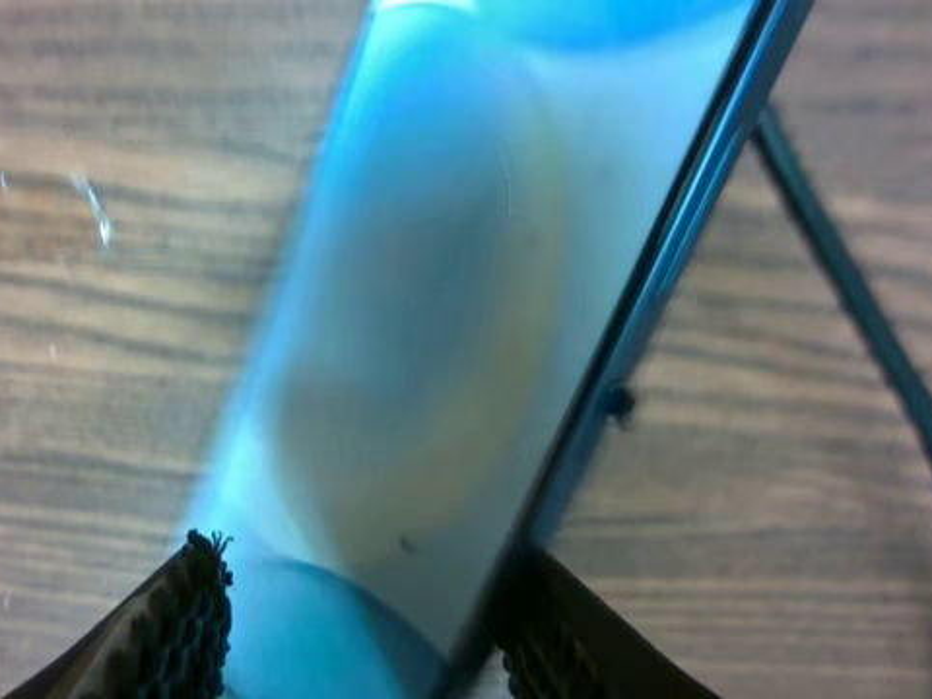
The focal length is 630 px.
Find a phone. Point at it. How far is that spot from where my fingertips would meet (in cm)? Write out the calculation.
Where the fingertips would meet: at (379, 577), depth ~ 9.5 cm
Phone: at (544, 119), depth ~ 12.1 cm
Forward = object depth - fingertip depth = 12.1 - 9.5 = 2.6 cm
Right of the fingertips ~ 3.2 cm
Down from the fingertips ~ -7.8 cm
Straight-line distance = sqrt(forward**2 + right**2 + down**2) = sqrt(2.6**2 + 3.2**2 + (-7.8)**2) = 8.8 cm
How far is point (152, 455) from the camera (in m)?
0.14
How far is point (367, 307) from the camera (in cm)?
13.2
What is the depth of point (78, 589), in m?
0.15
